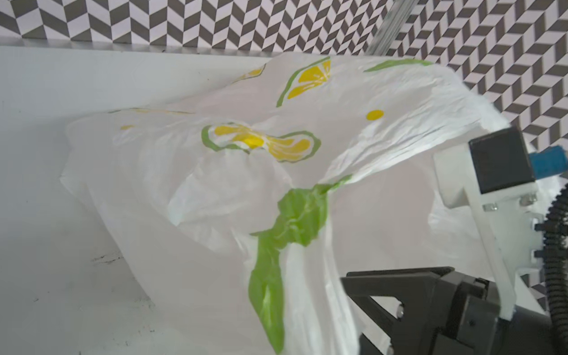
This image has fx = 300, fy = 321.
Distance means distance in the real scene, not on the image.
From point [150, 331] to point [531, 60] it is 68.4 centimeters.
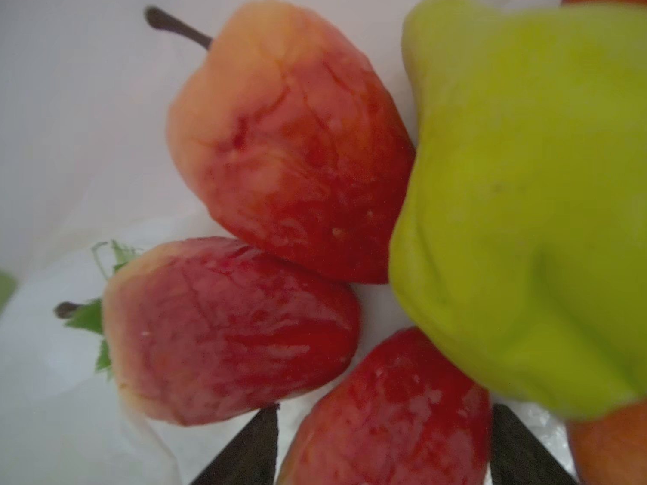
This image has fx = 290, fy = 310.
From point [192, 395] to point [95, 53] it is 14.0 centimeters.
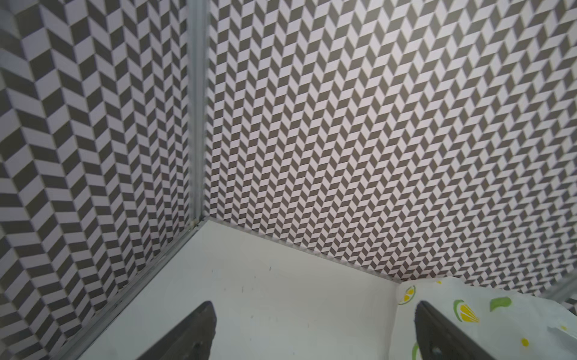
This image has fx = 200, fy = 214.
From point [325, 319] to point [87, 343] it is 46.6 centimeters.
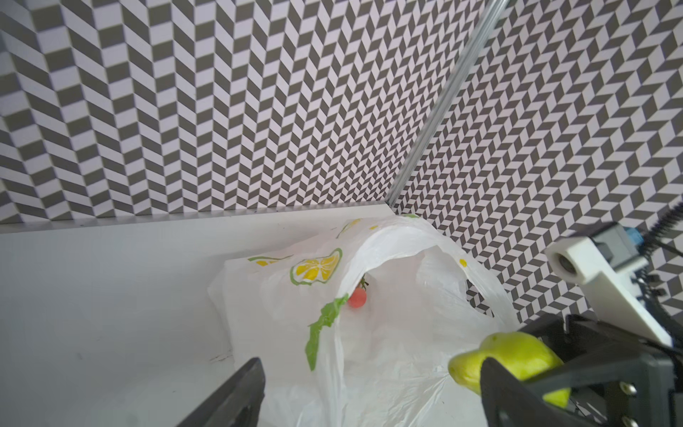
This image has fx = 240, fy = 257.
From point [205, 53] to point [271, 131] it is 15.2 centimeters.
